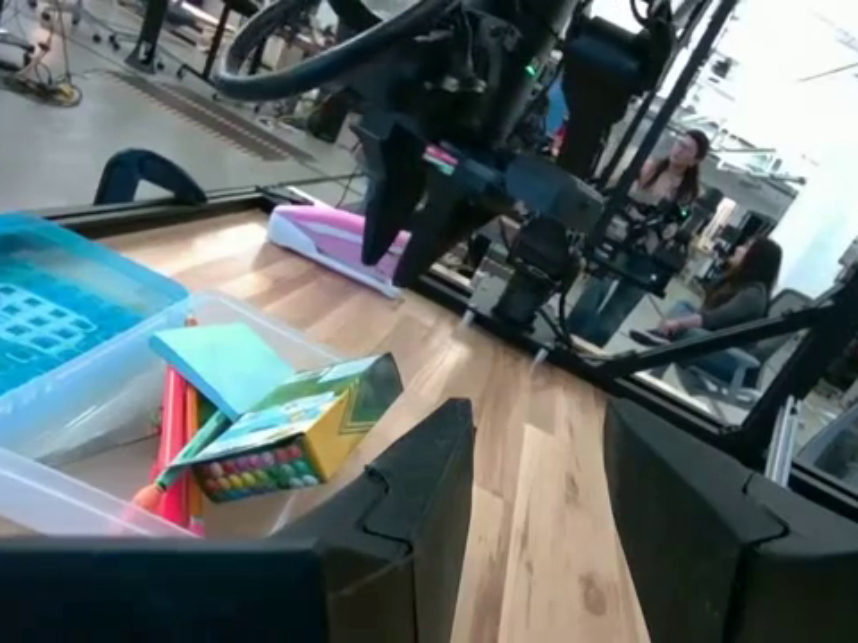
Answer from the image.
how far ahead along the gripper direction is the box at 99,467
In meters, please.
Roughly 0.149 m ahead of the tips.
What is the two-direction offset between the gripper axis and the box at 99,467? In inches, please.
Shift 8.2 in to the left and 4.3 in down.
